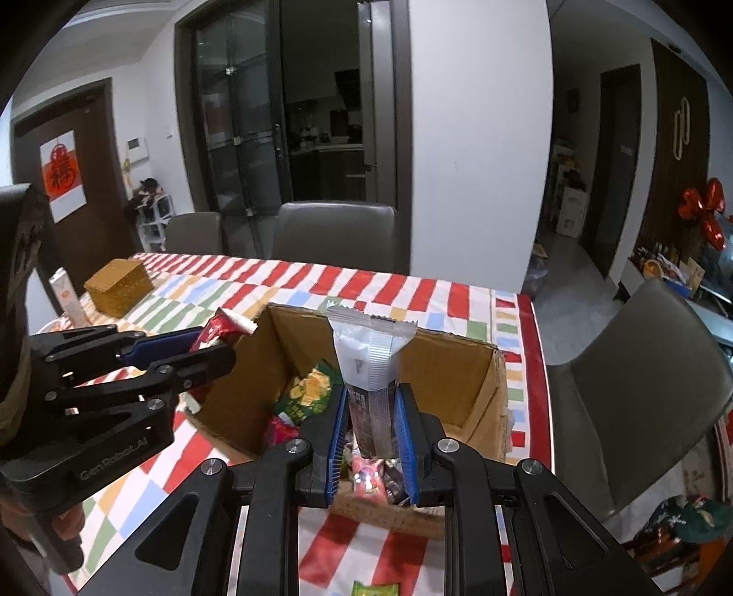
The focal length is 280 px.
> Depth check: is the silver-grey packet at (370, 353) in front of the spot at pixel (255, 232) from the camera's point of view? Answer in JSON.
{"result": true}
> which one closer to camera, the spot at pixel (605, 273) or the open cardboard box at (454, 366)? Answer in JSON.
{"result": "open cardboard box at (454, 366)"}
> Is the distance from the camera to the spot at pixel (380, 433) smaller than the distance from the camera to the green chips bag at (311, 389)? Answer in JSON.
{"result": true}
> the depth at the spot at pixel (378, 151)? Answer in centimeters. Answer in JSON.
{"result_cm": 129.1}
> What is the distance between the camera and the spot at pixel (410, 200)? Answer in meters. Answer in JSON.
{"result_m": 1.210}
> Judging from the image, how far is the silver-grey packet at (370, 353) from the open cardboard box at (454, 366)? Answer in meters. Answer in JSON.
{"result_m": 0.166}
